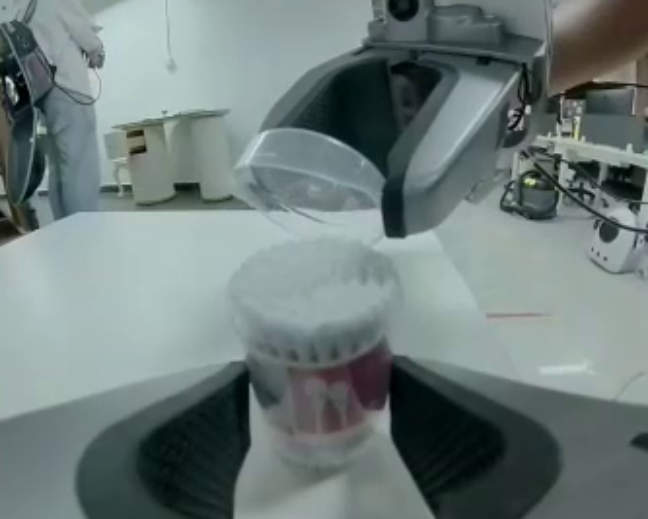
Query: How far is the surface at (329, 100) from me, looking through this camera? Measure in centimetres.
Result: 15.0cm
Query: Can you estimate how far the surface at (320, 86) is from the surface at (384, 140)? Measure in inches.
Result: 2.1in
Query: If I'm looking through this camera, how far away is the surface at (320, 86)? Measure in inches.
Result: 5.7in
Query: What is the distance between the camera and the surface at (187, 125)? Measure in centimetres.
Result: 256.5cm
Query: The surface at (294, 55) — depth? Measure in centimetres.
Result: 223.8cm
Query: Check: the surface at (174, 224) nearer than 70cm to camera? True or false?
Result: true
